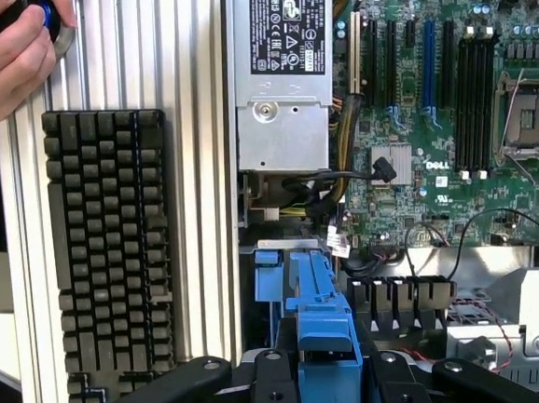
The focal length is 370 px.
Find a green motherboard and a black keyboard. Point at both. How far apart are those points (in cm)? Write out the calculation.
Green motherboard: at (462, 186), depth ≈ 41.5 cm
Black keyboard: at (107, 251), depth ≈ 39.6 cm
Gap across the image ≈ 40.1 cm
Depth gap = 41.5 − 39.6 = 1.9 cm
Distance = √(gap across the image² + depth gap²) = √(40.1² + 1.9²) = 40.1 cm
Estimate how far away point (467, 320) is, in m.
0.361
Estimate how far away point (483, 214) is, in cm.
42.0
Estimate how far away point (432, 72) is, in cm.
39.1
